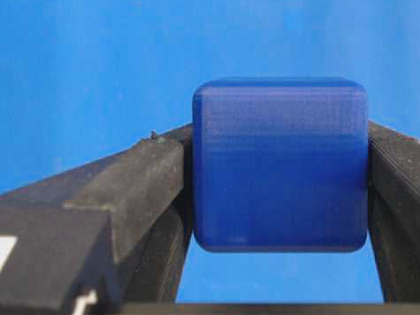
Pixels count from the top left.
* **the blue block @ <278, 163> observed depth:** 135 millimetres
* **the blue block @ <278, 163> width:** 42 millimetres
